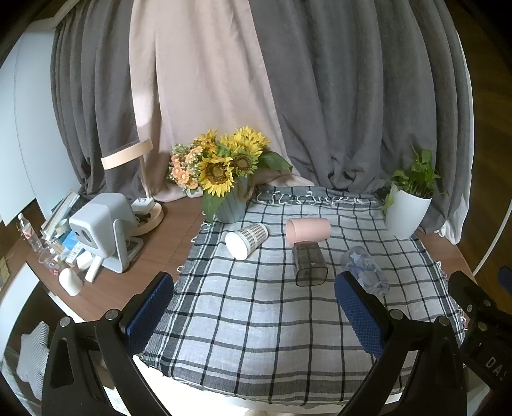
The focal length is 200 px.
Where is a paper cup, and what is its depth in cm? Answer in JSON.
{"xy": [242, 242], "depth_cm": 44.2}
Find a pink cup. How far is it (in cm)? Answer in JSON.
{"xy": [313, 230], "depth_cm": 46.7}
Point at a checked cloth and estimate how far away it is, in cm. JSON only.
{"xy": [237, 330], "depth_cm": 32.4}
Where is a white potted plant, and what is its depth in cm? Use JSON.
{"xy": [408, 201], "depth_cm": 40.6}
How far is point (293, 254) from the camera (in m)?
0.426
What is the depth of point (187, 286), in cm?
41.1
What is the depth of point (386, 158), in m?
0.560
